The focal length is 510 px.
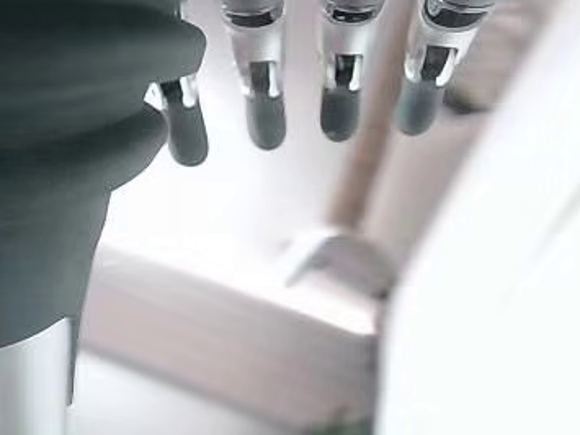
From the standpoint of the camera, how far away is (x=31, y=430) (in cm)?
6.7

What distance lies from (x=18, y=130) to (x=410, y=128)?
169 millimetres

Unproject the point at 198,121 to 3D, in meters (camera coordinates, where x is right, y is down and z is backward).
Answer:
(-0.029, -0.031, -0.167)

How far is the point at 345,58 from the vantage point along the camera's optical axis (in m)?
0.169

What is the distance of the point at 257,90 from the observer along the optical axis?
6.70 inches

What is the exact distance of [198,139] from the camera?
172mm

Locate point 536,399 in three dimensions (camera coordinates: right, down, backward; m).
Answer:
(0.348, 0.257, -0.721)

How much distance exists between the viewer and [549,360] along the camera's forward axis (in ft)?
2.383

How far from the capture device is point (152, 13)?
6.1 cm

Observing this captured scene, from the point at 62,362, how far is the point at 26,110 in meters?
0.039

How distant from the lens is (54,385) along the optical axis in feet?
0.229

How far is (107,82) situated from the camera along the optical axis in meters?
0.057

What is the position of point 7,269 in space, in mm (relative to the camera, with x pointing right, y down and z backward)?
(-29, 5, -53)

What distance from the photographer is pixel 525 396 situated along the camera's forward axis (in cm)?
75.0
